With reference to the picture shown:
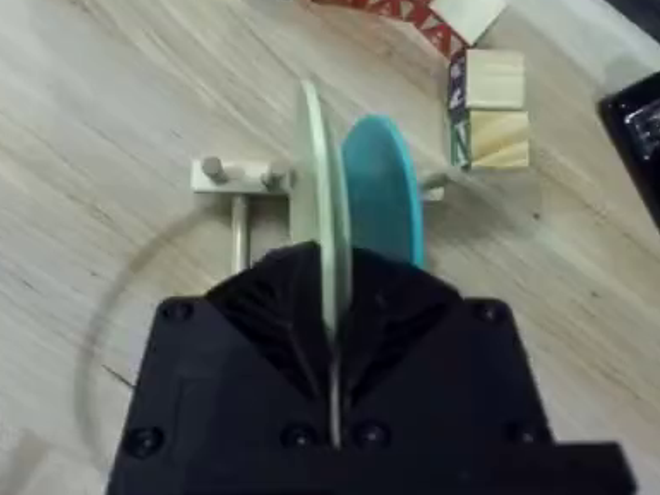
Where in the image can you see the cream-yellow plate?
(316, 192)

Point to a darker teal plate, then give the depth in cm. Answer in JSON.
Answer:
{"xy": [383, 201], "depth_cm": 23.9}

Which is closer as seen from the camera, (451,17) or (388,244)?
(388,244)

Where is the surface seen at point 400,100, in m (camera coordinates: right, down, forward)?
(0.037, -0.079, 0.330)

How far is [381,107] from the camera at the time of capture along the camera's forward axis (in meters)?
0.329

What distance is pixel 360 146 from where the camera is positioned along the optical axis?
26.2 cm

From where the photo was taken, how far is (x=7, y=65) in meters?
0.305

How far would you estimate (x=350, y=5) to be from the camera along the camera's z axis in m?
0.322

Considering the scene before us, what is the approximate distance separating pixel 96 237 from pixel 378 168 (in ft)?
0.503

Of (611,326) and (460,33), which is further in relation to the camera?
(611,326)

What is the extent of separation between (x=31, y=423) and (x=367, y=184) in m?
0.203

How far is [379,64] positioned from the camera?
0.329 meters

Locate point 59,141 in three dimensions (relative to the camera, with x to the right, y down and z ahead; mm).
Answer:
(-134, -53, 309)

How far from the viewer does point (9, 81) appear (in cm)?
30.5

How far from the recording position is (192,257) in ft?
1.040

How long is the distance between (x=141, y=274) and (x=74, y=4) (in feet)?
0.460

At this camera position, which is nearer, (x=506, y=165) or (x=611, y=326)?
(x=506, y=165)

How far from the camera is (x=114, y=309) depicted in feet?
1.026

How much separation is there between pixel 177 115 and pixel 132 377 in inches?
5.25
